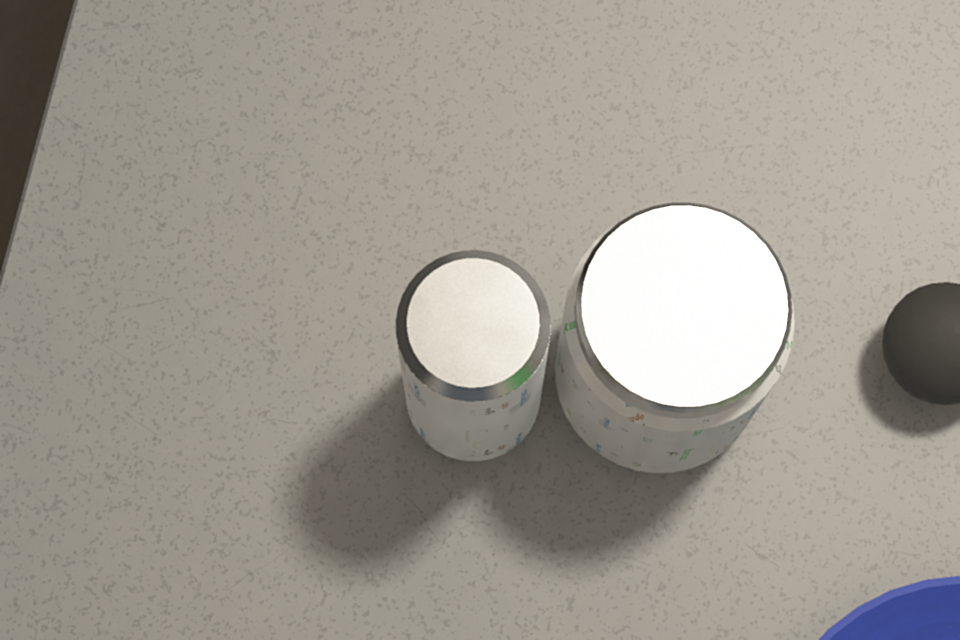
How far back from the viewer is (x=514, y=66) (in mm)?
920

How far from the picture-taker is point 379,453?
2.899ft

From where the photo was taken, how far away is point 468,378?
0.75 m

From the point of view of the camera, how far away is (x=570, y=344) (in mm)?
791

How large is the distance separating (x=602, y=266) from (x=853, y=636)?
18.4 centimetres

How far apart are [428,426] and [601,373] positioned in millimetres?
92

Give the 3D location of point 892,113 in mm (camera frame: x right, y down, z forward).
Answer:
(169, -85, 916)

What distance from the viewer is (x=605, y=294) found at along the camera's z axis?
775 mm

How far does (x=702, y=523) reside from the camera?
2.880 ft

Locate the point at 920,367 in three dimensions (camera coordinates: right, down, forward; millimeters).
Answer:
(168, 18, 851)

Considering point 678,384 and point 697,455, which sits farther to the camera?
point 697,455

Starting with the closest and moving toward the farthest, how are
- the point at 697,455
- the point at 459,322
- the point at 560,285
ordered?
the point at 459,322 < the point at 697,455 < the point at 560,285

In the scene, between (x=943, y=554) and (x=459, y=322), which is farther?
(x=943, y=554)

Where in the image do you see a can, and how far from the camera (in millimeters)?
[473, 353], 756 millimeters

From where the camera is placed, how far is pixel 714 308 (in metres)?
0.77

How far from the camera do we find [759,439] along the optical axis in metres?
0.89

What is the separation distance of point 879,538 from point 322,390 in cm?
22.7

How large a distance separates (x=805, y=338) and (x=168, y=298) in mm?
256
